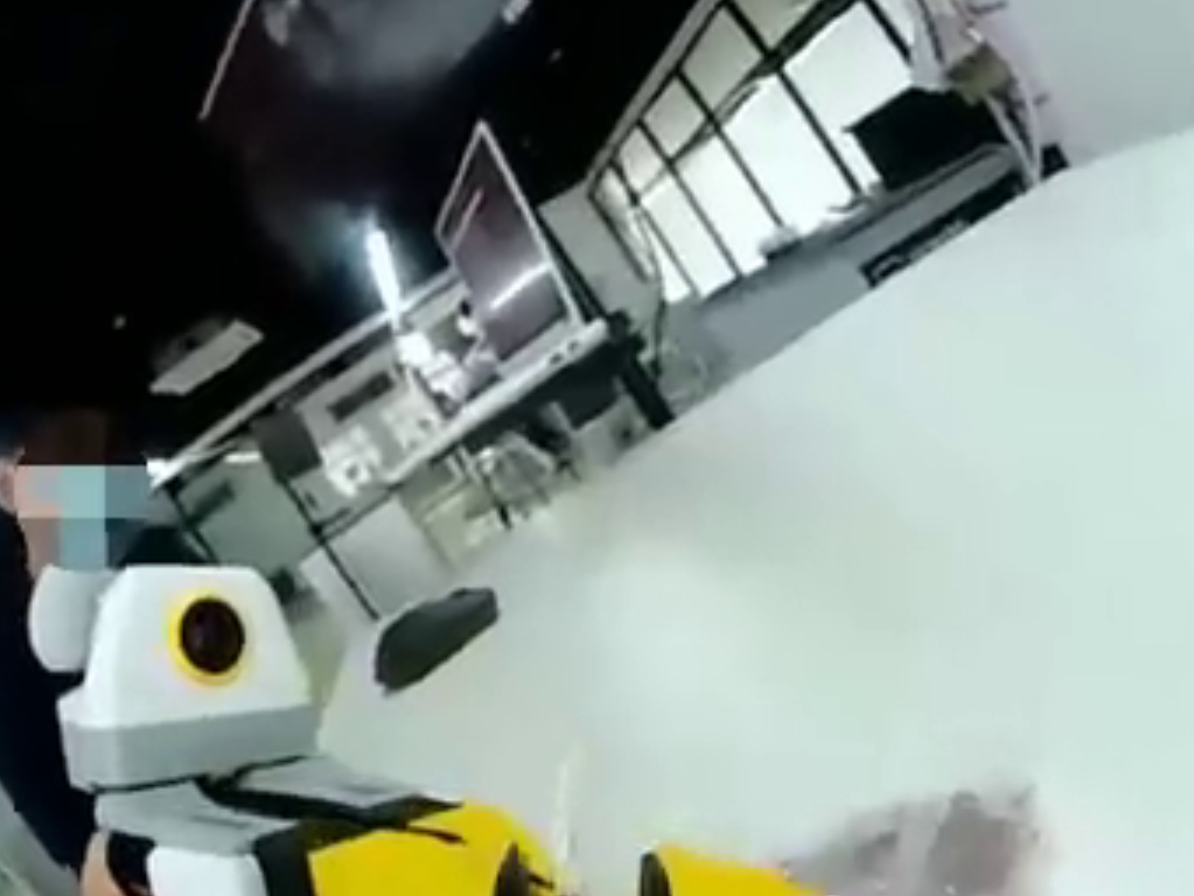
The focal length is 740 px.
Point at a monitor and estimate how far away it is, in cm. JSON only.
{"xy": [491, 232], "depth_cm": 80.9}
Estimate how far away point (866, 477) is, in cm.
34.8
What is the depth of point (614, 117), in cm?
500.8
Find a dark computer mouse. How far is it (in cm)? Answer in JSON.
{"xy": [442, 624], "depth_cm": 49.7}
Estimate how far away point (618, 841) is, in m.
0.203
